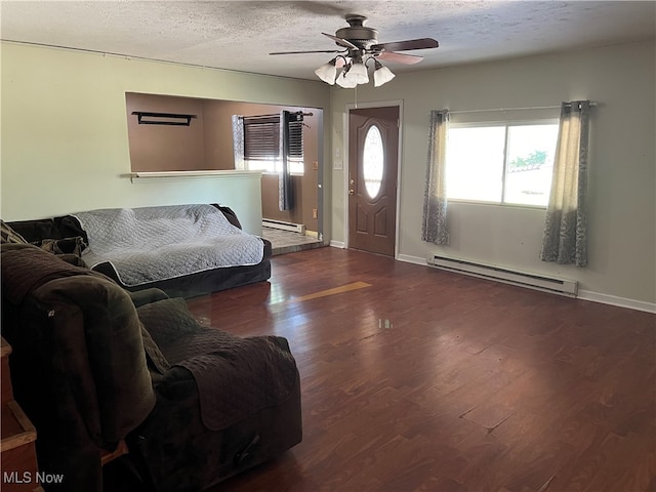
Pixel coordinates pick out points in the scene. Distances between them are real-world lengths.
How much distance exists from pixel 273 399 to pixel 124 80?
4126mm

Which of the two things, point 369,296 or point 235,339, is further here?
point 369,296

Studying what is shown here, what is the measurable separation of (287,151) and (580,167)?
184 inches

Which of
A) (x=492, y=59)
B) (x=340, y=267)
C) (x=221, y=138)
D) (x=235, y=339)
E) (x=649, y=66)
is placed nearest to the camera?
(x=235, y=339)

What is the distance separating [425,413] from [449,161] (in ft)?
12.1

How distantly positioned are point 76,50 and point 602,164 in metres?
5.08

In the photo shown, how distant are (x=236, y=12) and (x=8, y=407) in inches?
107

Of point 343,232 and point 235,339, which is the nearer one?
point 235,339

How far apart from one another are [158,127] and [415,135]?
476 centimetres

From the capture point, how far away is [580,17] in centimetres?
343

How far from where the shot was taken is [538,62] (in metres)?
4.88

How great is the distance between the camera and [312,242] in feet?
23.6

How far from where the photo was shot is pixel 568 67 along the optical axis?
4688 millimetres

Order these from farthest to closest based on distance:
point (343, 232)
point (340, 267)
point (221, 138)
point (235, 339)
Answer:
point (221, 138) → point (343, 232) → point (340, 267) → point (235, 339)

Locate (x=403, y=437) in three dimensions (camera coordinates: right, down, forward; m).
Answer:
(0.39, 0.99, 2.53)

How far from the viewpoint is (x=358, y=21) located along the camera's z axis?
11.1 feet

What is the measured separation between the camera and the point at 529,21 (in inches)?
139

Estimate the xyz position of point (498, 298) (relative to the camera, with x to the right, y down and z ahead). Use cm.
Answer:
(169, 52, 484)

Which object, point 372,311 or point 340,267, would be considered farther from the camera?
point 340,267

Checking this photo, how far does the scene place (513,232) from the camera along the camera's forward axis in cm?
534

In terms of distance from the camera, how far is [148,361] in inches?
80.4

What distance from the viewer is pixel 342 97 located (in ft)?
22.5

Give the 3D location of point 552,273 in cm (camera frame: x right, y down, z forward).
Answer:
(233, 28, 507)
